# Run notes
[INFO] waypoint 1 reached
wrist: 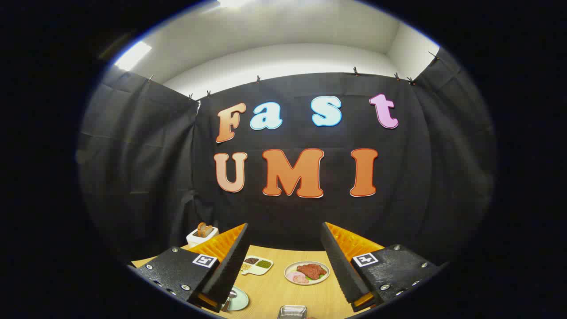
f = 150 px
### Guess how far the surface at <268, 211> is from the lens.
About 31.6in

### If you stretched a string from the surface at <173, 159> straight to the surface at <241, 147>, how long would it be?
About 22.2in

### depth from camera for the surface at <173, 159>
About 33.2in

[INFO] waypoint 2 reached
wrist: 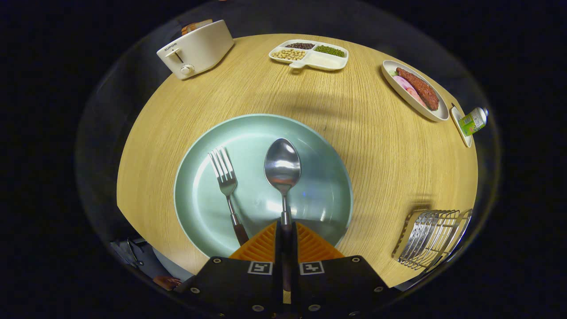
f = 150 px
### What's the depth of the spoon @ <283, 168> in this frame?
About 6.3in

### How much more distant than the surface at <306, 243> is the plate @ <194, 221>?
About 1.8in

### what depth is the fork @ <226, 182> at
About 6.4in

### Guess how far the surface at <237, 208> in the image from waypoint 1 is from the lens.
About 33.9in

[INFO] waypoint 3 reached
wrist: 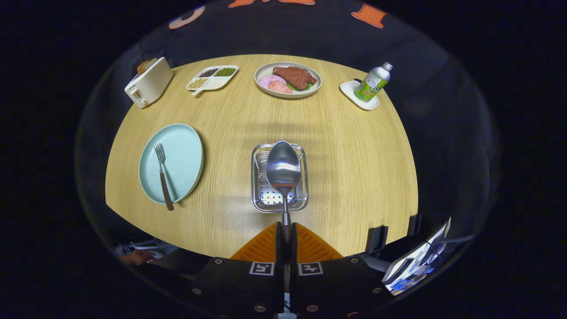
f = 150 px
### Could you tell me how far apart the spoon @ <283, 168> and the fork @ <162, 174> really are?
About 10.8in

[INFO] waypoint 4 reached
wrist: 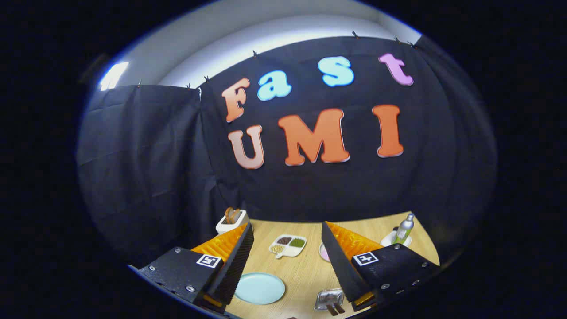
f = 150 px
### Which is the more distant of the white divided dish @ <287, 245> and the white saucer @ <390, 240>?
The white divided dish

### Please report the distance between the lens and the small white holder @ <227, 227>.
About 22.4in

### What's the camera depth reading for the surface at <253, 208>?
About 40.0in

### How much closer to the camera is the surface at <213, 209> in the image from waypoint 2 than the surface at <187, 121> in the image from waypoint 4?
28.7in

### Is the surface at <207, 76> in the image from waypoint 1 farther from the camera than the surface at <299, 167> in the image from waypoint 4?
Yes

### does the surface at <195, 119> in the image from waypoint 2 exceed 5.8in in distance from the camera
Yes

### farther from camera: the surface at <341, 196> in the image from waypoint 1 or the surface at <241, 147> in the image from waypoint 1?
The surface at <241, 147> in the image from waypoint 1

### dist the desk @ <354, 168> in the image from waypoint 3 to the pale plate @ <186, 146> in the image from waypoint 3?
About 15.5in

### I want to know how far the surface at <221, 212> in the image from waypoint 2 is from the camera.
About 6.2in

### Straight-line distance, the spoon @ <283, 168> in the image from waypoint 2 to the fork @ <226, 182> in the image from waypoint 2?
About 2.7in

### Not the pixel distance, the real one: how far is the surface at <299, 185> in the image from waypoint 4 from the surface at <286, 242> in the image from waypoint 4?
About 14.4in

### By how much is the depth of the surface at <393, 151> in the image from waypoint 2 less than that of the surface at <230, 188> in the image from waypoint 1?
28.0in

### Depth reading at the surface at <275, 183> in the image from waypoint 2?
About 6.2in

